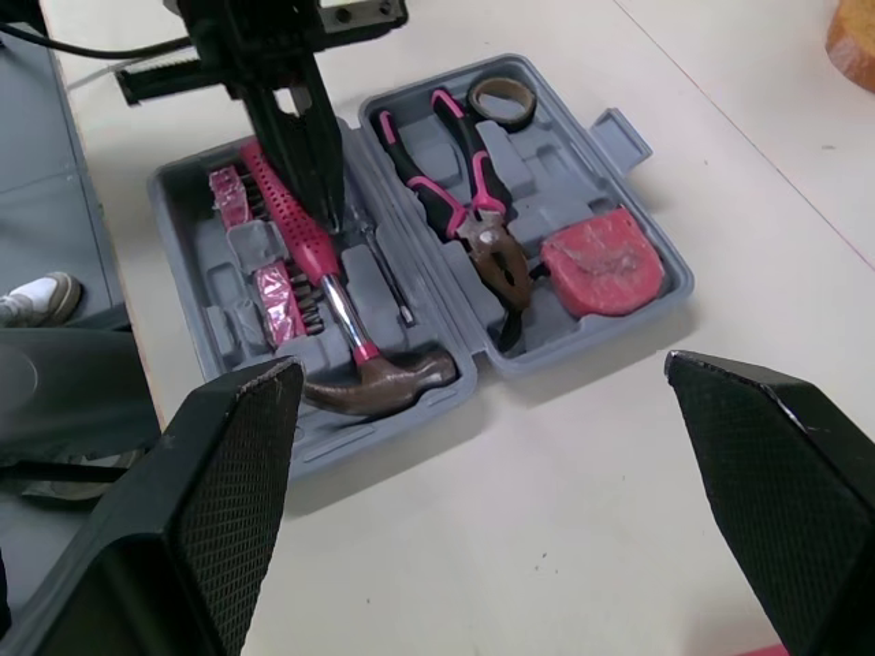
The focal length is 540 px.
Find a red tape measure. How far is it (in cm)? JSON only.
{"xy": [600, 257], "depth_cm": 28.3}
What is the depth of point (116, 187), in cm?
32.3
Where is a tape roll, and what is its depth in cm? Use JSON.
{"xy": [498, 99], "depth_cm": 34.6}
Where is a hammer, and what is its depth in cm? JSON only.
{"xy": [384, 379], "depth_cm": 25.5}
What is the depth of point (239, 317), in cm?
27.5
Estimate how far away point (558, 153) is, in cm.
32.5
